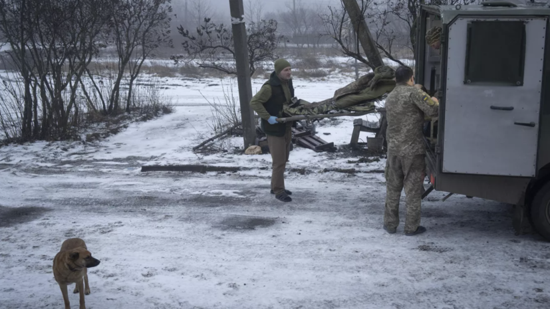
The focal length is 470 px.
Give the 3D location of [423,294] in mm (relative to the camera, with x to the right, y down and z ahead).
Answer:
(1219, 1154, 3842)

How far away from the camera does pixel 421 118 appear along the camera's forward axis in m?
4.91

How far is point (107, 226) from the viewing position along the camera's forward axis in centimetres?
559

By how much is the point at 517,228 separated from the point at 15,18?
1018cm

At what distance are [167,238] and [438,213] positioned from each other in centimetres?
324

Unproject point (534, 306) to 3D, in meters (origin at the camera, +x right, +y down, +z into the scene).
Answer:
(2.01, 1.18, 3.62)

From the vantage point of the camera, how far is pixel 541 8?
165 inches

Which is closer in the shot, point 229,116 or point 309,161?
point 309,161

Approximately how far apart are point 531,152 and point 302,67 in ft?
89.0

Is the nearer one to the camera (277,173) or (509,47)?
(509,47)

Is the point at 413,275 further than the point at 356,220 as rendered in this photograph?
No

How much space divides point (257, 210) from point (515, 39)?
3507 millimetres

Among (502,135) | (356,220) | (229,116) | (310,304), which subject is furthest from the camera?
(229,116)

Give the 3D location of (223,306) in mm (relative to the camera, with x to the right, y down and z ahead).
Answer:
(-410, 1221, 3746)

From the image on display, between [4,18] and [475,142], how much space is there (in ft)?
31.2

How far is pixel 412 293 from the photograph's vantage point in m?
3.87

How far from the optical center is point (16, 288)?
4.14 meters

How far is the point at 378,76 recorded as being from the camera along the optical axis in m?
6.26

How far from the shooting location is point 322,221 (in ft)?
18.3

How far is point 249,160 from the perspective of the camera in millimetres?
8508

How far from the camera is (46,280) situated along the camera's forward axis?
14.0ft

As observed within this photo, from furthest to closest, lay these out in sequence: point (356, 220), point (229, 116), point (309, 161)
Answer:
point (229, 116), point (309, 161), point (356, 220)

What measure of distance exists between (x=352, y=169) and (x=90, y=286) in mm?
4623
